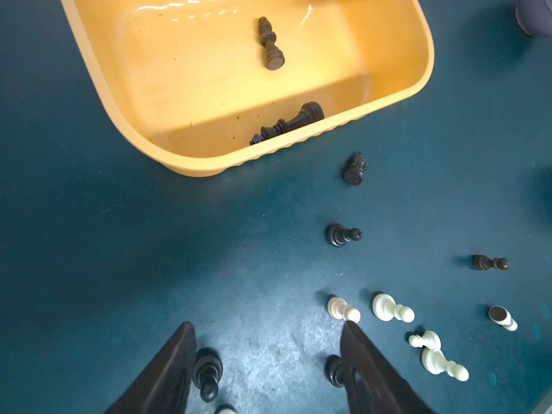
- If this photo were flipped vertically, which side would the yellow box at pixel x=187, y=88 be on, right or left?
- Left
- A graduated filter darkens the photo progressively toward its top edge. Which of the small pawn at pixel x=387, y=311 or the black pawn at pixel x=339, y=235 gets darkened more?
- The black pawn
